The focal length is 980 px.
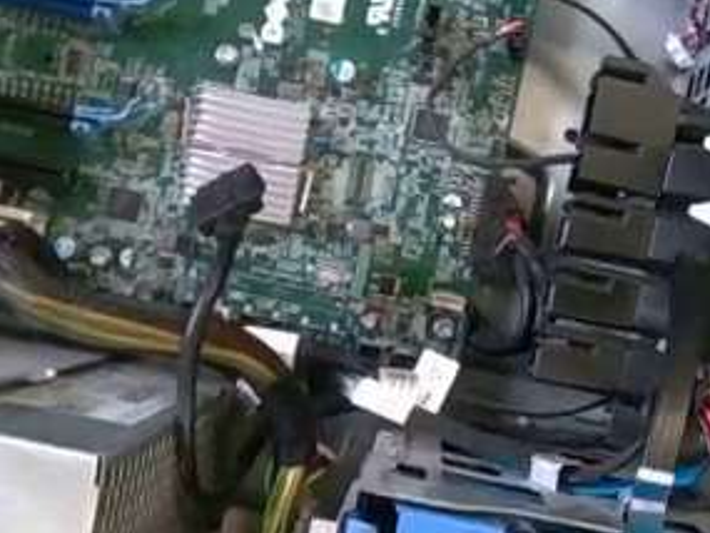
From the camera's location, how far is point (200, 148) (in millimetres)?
377

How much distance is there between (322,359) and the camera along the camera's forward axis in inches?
12.96

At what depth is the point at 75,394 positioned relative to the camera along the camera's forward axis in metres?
0.300

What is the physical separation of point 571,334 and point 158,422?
4.99 inches

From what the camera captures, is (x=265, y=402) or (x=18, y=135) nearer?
(x=265, y=402)

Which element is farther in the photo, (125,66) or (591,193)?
(125,66)

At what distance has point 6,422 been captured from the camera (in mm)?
247

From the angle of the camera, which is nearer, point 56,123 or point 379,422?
point 379,422

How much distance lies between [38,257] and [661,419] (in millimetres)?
201

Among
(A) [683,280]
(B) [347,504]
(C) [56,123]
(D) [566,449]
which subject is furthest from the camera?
(C) [56,123]

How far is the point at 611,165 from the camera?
0.976 ft

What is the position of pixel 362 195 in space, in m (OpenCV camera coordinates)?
(0.003, -0.026, 0.380)

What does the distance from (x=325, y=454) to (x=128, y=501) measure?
8.3 centimetres

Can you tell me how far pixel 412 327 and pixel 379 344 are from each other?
0.014 m

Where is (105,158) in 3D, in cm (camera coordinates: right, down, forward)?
(-9.4, -4.0, 38.7)

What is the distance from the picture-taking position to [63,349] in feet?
1.180

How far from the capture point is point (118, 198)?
0.385 metres

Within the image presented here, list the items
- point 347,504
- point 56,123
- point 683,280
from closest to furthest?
point 683,280
point 347,504
point 56,123

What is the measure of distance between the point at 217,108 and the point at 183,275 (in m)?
0.064

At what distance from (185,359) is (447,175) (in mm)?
134

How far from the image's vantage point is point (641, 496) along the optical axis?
0.194m

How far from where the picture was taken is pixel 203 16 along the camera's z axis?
385mm

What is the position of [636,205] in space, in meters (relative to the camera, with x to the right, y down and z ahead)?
(0.086, -0.019, 0.299)
